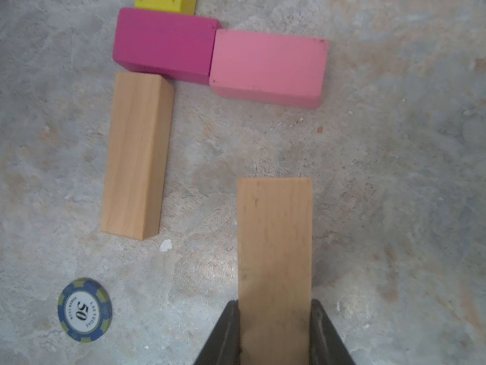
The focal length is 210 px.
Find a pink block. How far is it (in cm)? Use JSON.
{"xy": [265, 67], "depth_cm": 11.2}
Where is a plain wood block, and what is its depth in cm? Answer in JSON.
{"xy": [143, 93], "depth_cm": 12.3}
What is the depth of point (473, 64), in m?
0.111
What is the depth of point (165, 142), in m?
0.133
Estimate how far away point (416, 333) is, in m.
0.119
